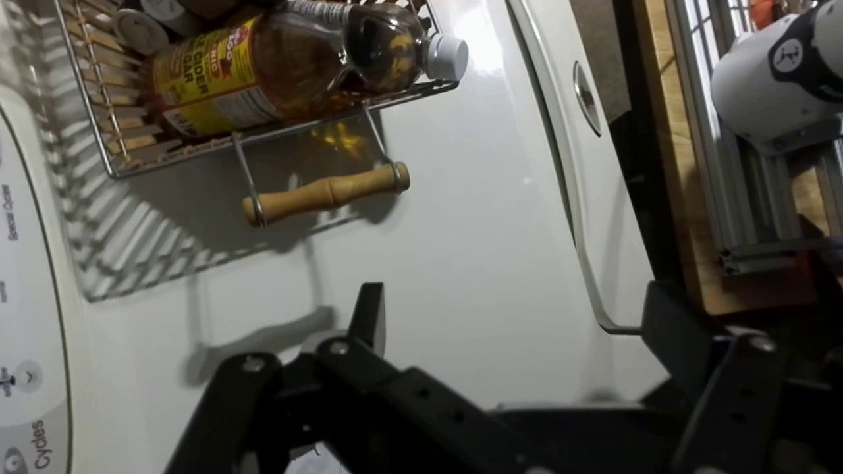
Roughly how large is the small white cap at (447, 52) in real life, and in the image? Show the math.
Real span ≈ 3.0 cm
Edge pixels: (444, 79), (450, 36)
Apparent span = √((450 - 444)² + (79 - 36)²) = 43 px
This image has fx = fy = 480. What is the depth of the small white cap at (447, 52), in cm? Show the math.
Distance from the camera = focal length × real span / apparent span = 480 × 3.0 / 43 = 33.5 cm
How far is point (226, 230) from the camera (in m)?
0.425
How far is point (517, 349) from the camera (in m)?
0.452
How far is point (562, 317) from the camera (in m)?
0.466
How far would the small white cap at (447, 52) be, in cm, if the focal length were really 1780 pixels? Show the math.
Distance from the camera = focal length × real span / apparent span = 1780 × 3.0 / 43 = 124.2 cm
